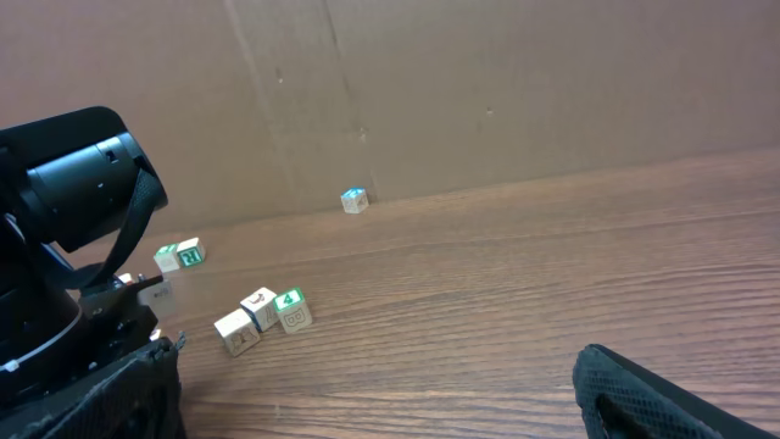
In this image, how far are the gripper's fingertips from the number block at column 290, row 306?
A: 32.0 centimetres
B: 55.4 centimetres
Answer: A
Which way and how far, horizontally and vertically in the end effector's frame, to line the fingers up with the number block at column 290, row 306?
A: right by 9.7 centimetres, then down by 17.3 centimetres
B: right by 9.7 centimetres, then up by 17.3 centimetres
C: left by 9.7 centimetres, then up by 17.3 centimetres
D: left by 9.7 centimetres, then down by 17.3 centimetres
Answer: D
